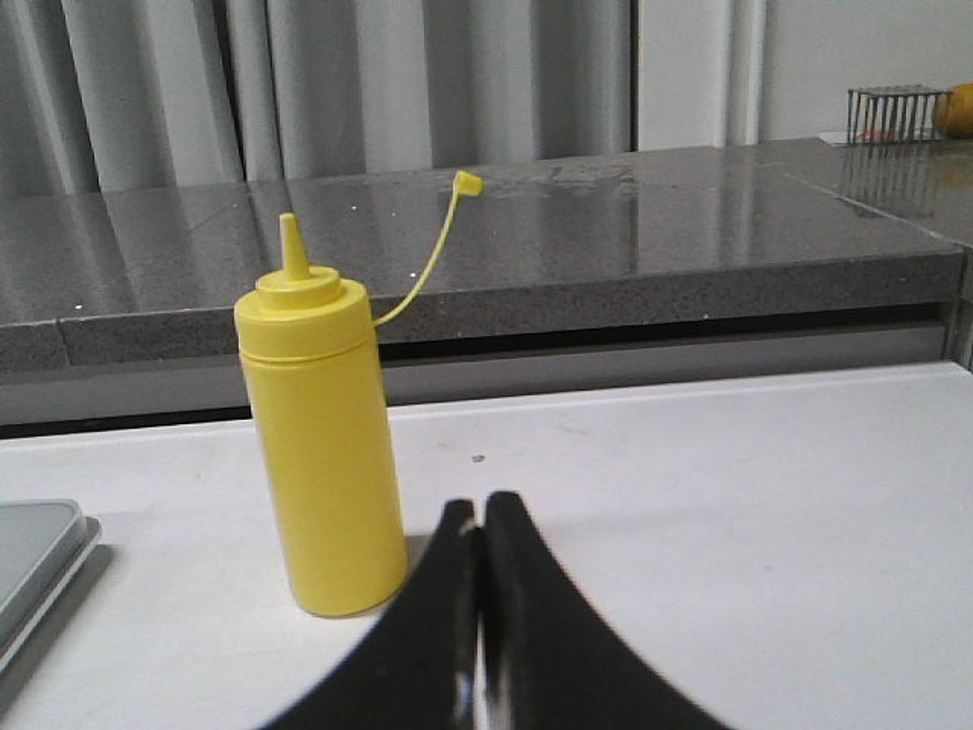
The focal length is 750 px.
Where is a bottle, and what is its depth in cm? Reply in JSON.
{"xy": [306, 330], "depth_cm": 32.3}
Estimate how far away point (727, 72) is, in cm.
108.2
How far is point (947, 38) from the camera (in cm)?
109.0
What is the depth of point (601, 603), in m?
0.38
